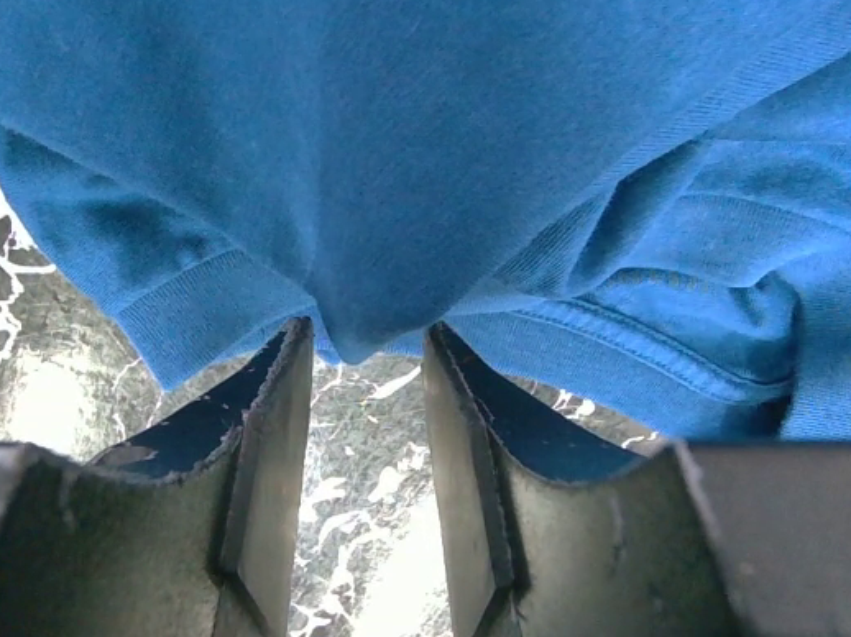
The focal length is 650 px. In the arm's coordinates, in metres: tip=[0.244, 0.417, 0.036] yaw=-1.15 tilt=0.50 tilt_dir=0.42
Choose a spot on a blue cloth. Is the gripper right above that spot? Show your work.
Blue cloth: pixel (554, 104)
Spot straight below the gripper: (365, 335)
Offset right in the image ≈ 0.025 m
Offset up in the image ≈ 0.060 m
Image right, in the arm's axes = (cos(yaw), sin(yaw)) = (cos(-1.15), sin(-1.15)) = (0.408, -0.913)
Image up, in the arm's axes = (-sin(yaw), cos(yaw)) = (0.913, 0.408)
Move = offset right × image right + offset up × image up = 0.025 × (0.408, -0.913) + 0.060 × (0.913, 0.408) = (0.065, 0.002) m
Goal = tip + move = (0.244, 0.417) + (0.065, 0.002) = (0.309, 0.419) m
Distance to move = √(0.065² + 0.002²) = 0.065 m
Lined up (within 0.02 m)? 0.065 ≥ 0.02, so no
